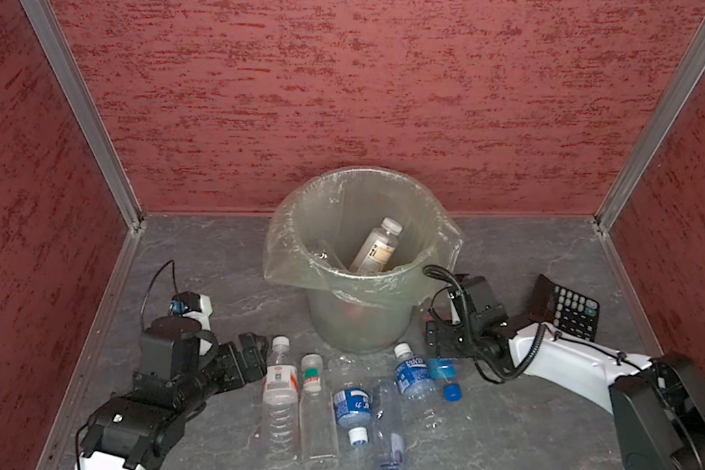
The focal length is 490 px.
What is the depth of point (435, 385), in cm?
90.6
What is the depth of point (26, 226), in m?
0.868
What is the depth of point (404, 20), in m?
0.886
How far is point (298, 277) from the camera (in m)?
0.818
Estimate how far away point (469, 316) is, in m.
0.748
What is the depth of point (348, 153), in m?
1.119
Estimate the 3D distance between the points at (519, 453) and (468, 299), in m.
0.335
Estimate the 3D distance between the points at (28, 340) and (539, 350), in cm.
85.2
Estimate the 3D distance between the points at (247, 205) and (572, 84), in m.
0.781
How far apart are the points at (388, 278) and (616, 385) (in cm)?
35.6
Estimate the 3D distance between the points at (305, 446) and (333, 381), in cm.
12.7
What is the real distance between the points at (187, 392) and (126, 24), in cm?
70.2
